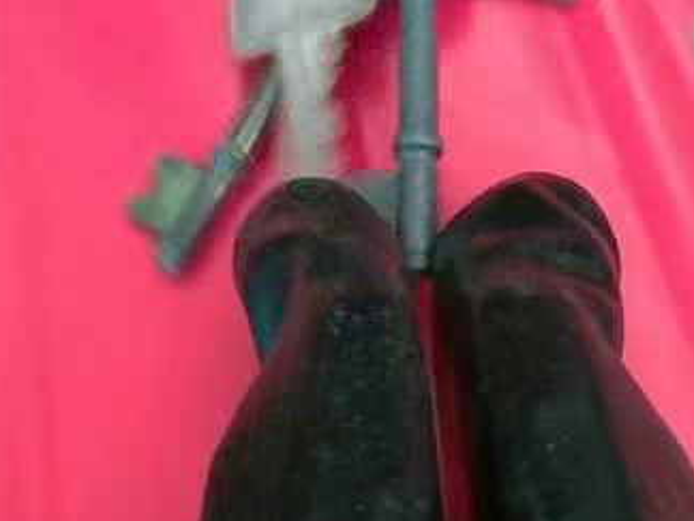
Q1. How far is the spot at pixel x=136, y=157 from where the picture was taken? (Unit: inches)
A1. Around 5.1 in.

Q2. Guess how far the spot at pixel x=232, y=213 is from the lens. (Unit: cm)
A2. 12.5 cm, roughly.

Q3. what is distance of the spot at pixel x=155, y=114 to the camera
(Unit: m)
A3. About 0.132 m.

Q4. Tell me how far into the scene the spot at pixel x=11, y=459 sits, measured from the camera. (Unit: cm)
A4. The camera is 12.1 cm from the spot at pixel x=11, y=459.

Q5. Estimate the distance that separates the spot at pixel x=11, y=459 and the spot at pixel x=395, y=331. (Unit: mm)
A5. The distance is about 75 mm.

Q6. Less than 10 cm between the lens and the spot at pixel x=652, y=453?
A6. yes

